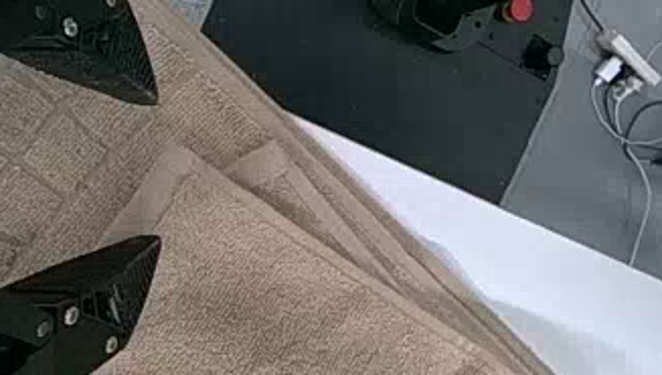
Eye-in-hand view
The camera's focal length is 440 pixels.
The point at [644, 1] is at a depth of 1.213 m.
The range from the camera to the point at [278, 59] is 0.663 m.
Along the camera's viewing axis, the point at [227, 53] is 0.642 m out.
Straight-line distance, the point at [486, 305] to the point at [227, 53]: 0.519 m.
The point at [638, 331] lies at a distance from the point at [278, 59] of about 0.544 m.
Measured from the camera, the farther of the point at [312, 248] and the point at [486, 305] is the point at [486, 305].
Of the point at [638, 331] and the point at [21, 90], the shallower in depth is the point at [21, 90].
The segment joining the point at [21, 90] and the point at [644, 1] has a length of 1.511 m.
